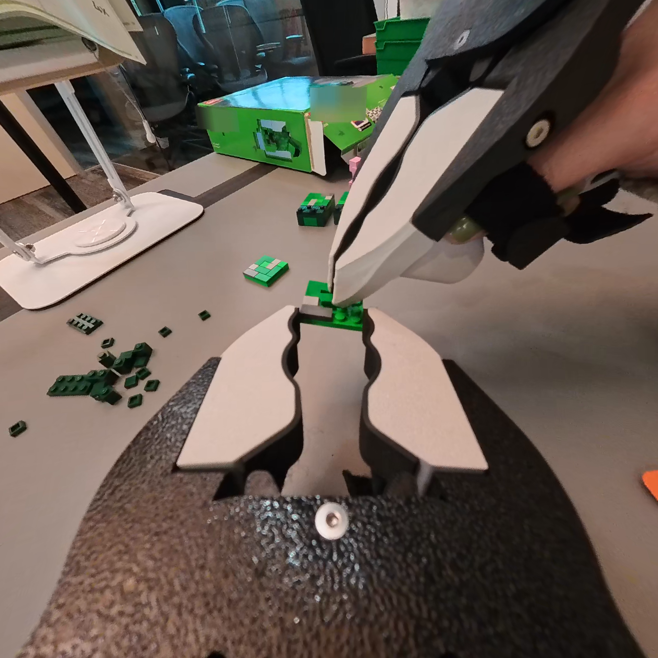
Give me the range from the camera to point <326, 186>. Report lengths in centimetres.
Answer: 38.9cm.
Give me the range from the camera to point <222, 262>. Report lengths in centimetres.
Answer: 29.6cm.
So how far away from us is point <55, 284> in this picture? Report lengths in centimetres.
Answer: 29.7cm.
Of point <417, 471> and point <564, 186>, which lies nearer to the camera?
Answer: Point <417, 471>.
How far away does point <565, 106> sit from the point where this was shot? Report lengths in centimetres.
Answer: 6.9cm.
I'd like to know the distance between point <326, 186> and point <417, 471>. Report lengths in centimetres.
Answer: 40.1cm.
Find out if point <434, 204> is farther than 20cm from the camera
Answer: Nope.
